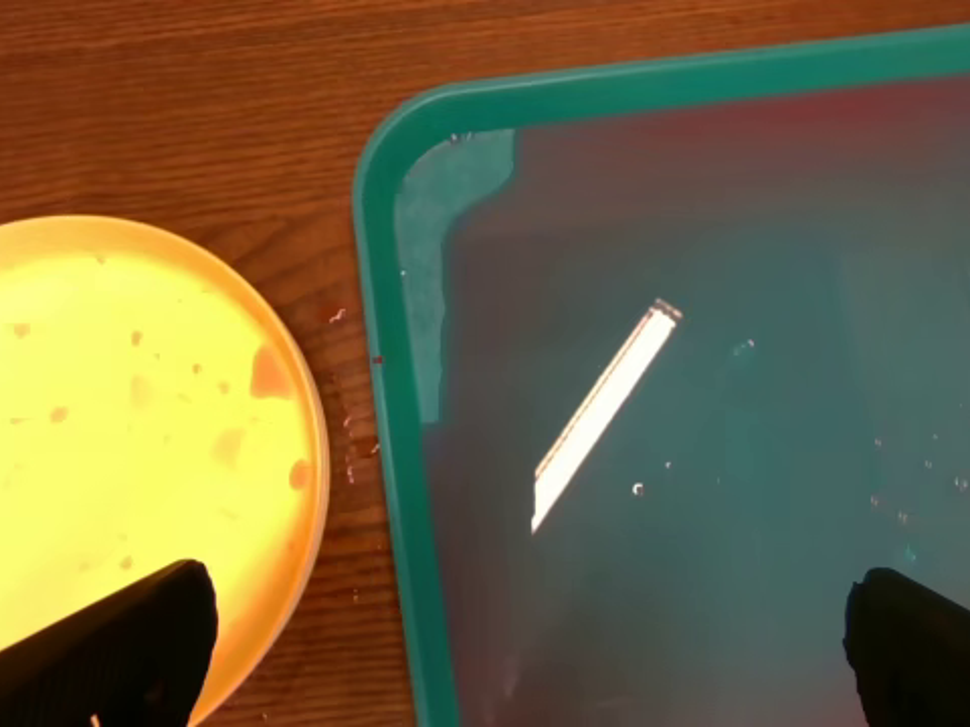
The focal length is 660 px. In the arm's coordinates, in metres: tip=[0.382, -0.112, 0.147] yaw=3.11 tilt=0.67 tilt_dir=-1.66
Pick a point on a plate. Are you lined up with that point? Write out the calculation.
Plate: at (108, 441)
Spot straight below the gripper: (509, 544)
Gap right in the picture ~ -0.147 m
Gap up in the picture ~ 0.034 m
Picture right, in the arm's axes = (cos(yaw), sin(yaw)) = (cos(3.11), sin(3.11)) = (-1.000, 0.032)
Picture up, in the arm's axes = (-sin(yaw), cos(yaw)) = (-0.032, -1.000)
Move = gap right * picture right + gap up * picture up = -0.147 * (-1.000, 0.032) + 0.034 * (-0.032, -1.000) = (0.146, -0.039) m
Goal = tip + move = (0.382, -0.112) + (0.146, -0.039) = (0.528, -0.151) m
Length of the move = sqrt(0.146**2 + (-0.039)**2) = 0.151 m
Lined up (within 0.02 m)? 0.151 >= 0.02, so no
